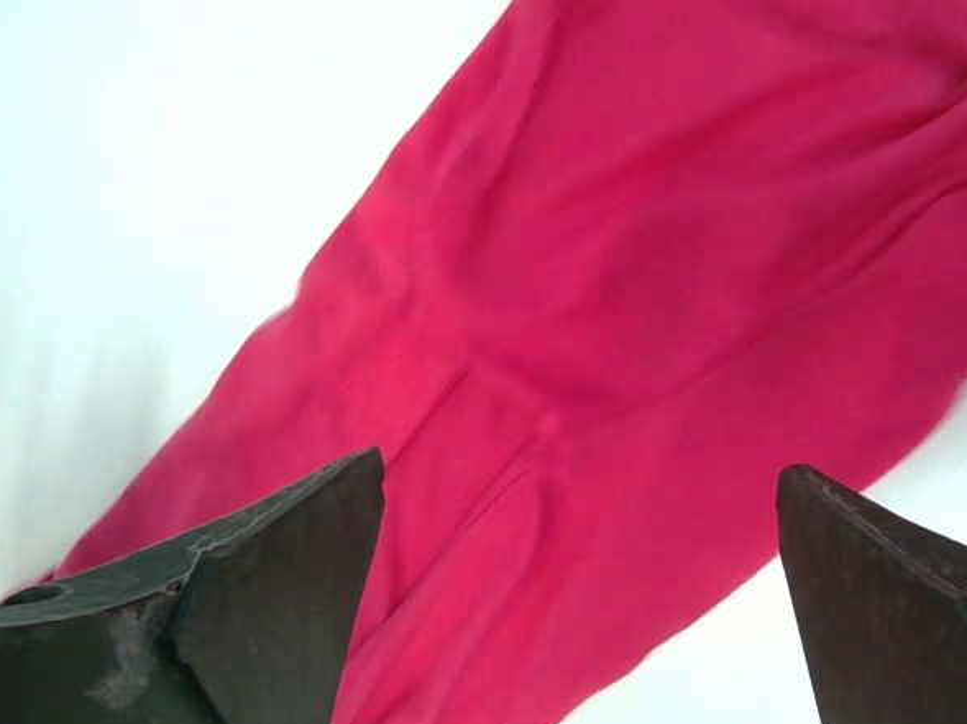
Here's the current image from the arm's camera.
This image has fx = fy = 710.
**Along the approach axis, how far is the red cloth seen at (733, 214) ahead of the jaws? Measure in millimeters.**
Approx. 135 millimeters

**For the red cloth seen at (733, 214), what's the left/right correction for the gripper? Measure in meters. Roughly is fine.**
Right by 0.05 meters

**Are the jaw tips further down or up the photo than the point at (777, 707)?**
Up

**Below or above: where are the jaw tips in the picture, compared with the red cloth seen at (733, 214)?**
Below

